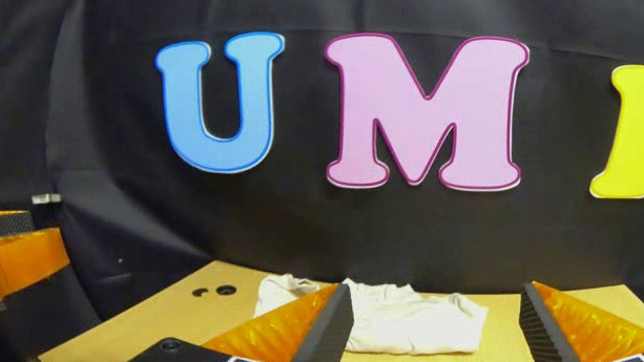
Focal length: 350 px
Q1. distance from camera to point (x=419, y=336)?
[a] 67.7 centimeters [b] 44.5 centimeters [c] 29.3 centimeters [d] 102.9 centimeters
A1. b

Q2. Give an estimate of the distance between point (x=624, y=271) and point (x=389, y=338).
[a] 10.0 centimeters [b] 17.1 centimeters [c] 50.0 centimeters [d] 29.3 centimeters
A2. c

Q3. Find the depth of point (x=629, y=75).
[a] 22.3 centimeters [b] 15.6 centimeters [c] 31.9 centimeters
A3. c

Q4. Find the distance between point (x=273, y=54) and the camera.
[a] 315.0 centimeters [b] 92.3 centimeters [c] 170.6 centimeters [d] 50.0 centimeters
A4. d

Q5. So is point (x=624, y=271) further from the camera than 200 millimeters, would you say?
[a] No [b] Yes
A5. b

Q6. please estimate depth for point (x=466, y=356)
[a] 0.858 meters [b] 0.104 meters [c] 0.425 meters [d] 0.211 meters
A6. c

